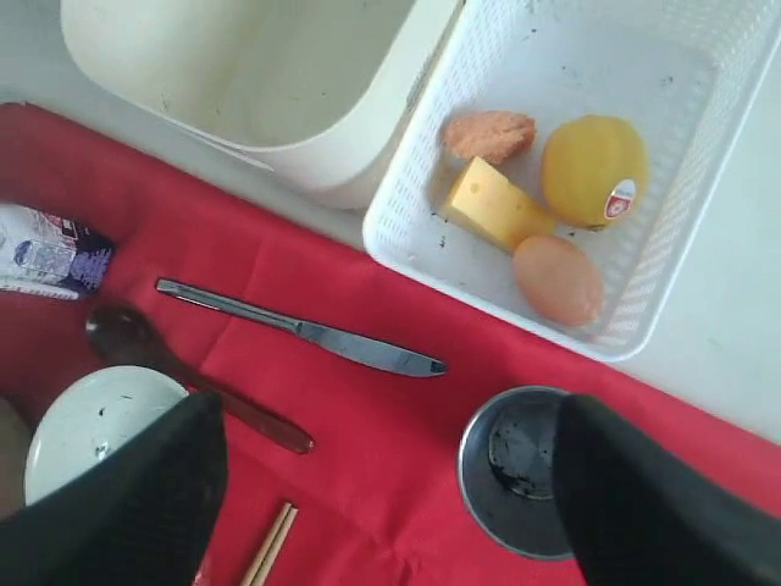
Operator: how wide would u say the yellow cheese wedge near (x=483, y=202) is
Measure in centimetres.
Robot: 3.5cm
